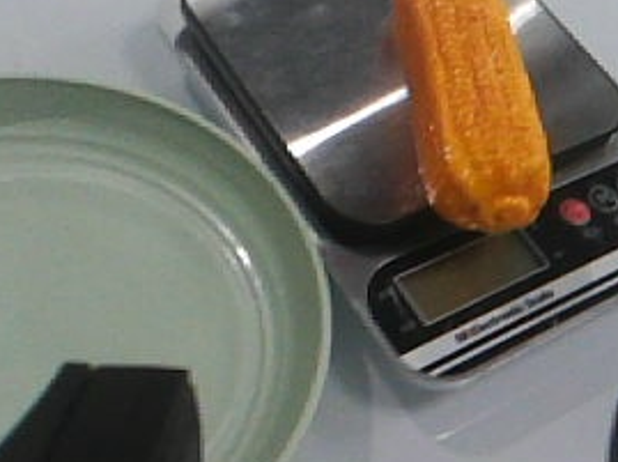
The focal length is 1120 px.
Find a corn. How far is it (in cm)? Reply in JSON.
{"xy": [476, 116], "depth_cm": 36.6}
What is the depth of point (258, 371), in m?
0.365
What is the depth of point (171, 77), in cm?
45.5
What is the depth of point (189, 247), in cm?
39.5
